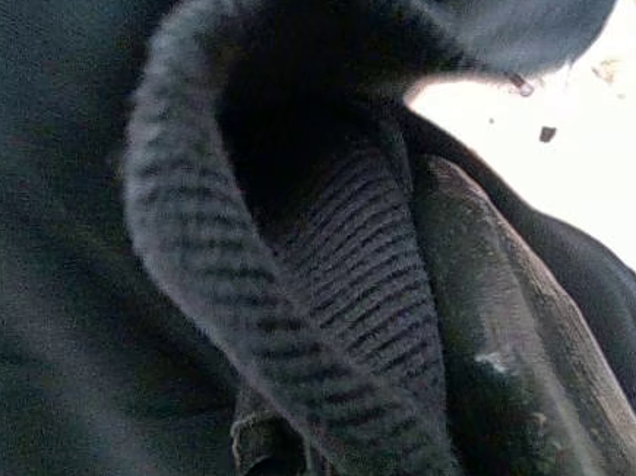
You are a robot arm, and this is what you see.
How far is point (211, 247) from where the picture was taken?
~2.6 inches
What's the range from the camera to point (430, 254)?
~2.4 inches
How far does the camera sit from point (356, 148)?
~2.6 inches
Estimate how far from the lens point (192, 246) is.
~2.6 inches
